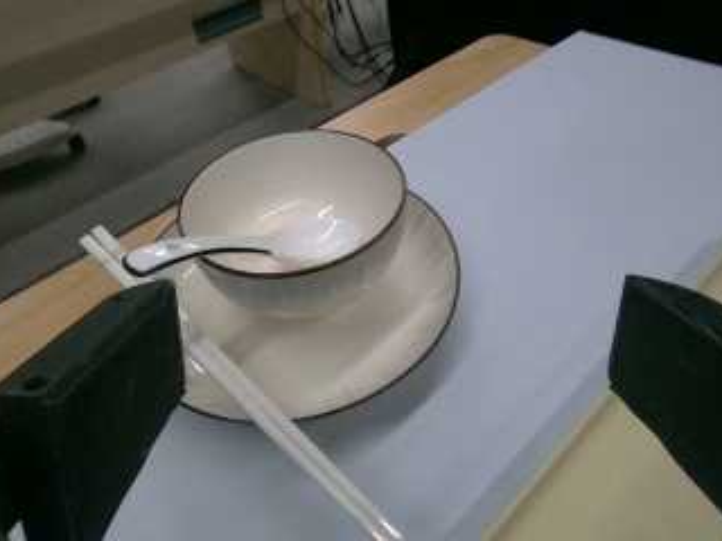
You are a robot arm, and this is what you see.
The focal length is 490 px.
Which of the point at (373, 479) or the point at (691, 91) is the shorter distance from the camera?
The point at (373, 479)
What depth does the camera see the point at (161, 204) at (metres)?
1.462 m
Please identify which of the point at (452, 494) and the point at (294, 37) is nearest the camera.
The point at (452, 494)
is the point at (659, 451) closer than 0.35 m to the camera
Yes
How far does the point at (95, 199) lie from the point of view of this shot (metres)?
1.495 m
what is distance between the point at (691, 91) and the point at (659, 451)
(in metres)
0.335 m
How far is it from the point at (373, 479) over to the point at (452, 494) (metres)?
0.034 m
